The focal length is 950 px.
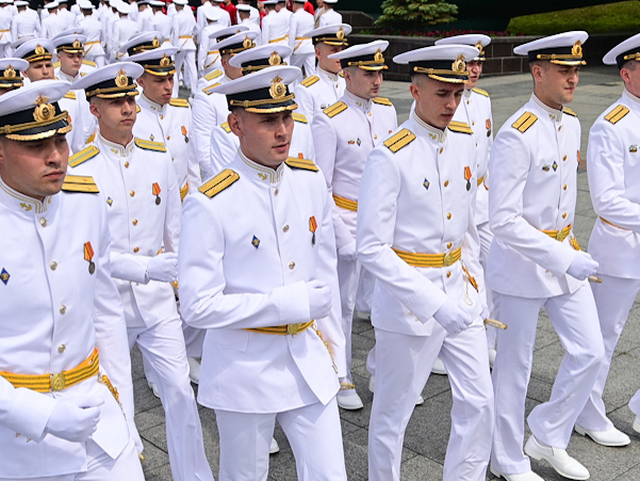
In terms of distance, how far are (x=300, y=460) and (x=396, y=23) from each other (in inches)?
765

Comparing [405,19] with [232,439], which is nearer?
[232,439]

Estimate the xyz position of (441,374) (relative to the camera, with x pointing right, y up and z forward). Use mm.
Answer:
(890, -983, 6857)

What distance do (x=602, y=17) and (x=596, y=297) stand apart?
24.9 m

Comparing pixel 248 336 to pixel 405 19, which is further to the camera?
pixel 405 19

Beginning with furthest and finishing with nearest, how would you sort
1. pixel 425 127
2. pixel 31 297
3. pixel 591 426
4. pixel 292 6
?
pixel 292 6 → pixel 591 426 → pixel 425 127 → pixel 31 297

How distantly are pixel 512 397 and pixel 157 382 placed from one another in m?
1.97

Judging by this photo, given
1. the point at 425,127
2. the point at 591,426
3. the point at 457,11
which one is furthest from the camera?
the point at 457,11

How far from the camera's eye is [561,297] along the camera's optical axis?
5136mm

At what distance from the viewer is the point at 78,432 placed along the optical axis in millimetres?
3092

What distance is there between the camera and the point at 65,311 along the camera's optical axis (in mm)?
3431

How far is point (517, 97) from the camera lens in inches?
705

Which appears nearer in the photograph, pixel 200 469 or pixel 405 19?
pixel 200 469

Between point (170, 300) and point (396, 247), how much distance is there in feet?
4.13

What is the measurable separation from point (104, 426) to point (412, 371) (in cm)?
169

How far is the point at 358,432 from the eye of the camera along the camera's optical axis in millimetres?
5992

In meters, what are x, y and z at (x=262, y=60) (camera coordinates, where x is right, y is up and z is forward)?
(-0.35, 1.11, 5.95)

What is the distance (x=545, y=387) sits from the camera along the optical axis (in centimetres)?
642

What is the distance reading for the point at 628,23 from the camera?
27281 mm

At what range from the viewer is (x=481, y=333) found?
4.61 meters

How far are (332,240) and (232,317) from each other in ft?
2.28

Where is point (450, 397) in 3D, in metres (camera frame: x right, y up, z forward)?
(0.91, -1.09, 6.49)

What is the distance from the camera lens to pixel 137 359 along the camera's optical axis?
7602 millimetres
